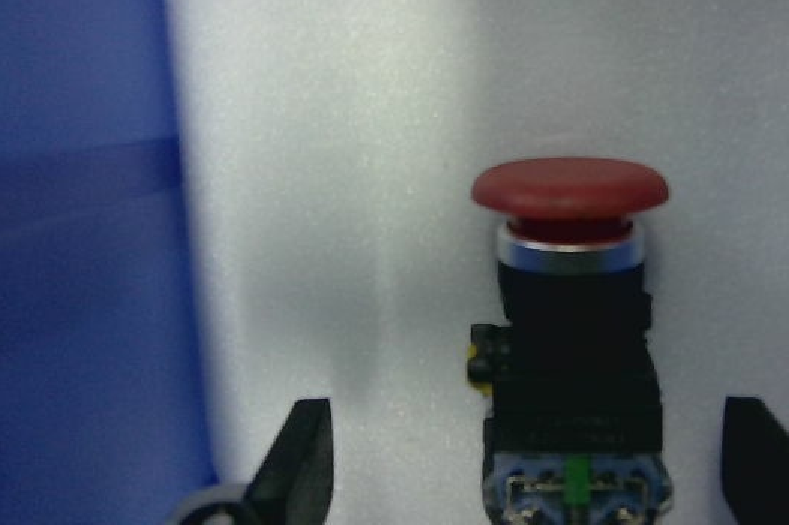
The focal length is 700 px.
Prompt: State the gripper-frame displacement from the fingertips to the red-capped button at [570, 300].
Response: right 0.2 in, up 1.4 in, back 1.0 in

